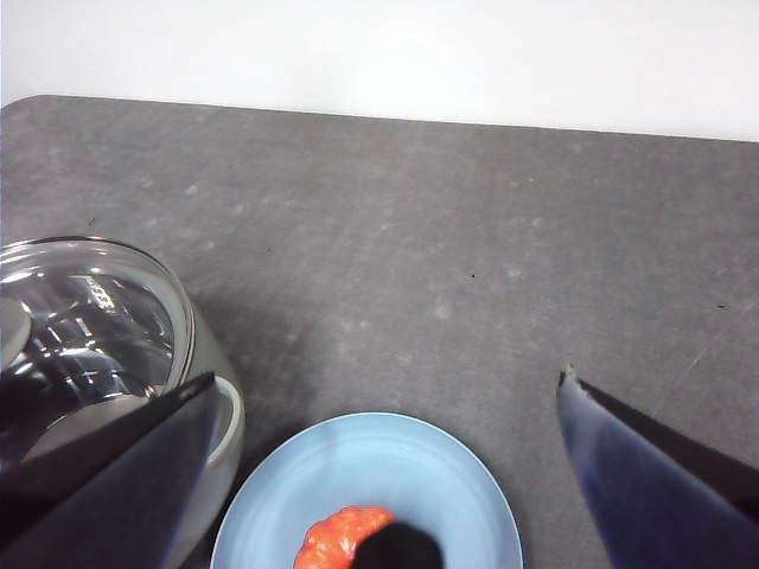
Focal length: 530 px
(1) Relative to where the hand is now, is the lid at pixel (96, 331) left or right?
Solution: left
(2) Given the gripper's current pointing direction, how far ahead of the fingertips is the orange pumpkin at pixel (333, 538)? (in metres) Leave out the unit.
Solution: 0.128
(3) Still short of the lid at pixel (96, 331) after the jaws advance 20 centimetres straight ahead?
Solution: Yes
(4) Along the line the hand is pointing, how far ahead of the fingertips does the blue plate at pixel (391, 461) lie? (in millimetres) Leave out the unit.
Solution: 214
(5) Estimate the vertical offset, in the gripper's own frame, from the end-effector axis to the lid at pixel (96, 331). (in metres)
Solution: down 0.118
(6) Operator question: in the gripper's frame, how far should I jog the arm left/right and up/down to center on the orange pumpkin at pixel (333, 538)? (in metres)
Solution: left 0.032 / down 0.186
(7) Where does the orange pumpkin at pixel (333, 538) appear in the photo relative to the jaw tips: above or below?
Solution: Below
